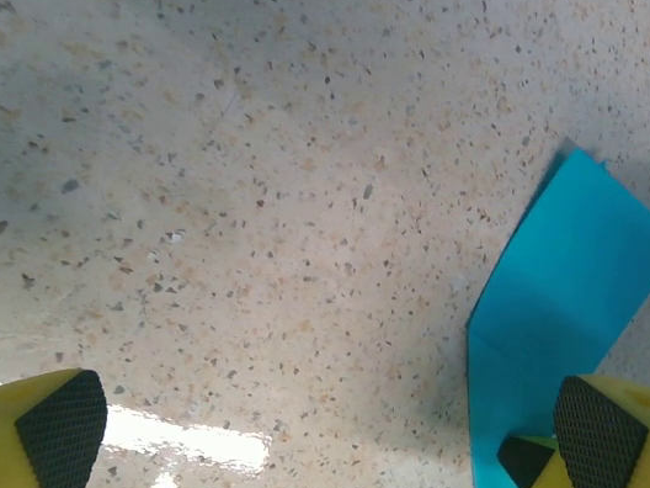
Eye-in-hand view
Does the end effector have to travel left to line up with the blue paper at x=586, y=255? Answer yes or no.

No.

What's the forward offset of the blue paper at x=586, y=255 from the fingertips along the tool axis? Give it in cm. Roughly is fine.

15

